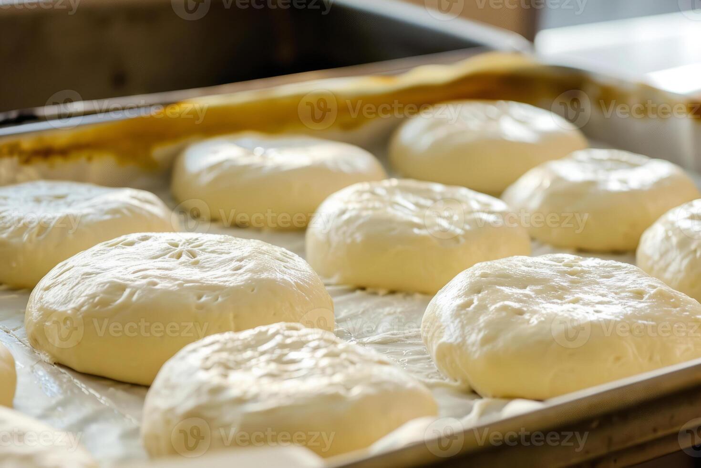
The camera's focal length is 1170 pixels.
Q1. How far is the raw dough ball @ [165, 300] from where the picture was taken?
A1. 14.8 in

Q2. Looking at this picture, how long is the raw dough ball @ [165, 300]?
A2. 3.8 in

